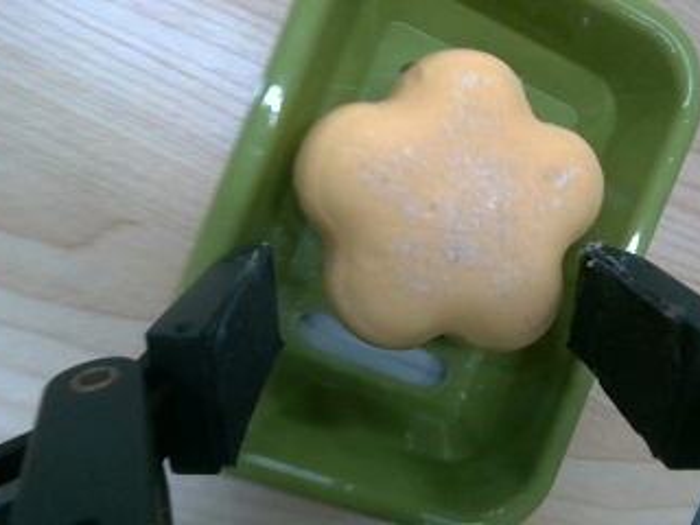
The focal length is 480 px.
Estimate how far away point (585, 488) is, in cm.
15.0
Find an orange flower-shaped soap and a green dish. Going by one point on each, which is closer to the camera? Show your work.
Orange flower-shaped soap: at (449, 189), depth ≈ 7.4 cm
Green dish: at (418, 453), depth ≈ 11.9 cm
Compare the depths: 7.4 < 11.9
Closer: orange flower-shaped soap
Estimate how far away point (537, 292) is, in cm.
7.8
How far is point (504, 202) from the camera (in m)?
0.075
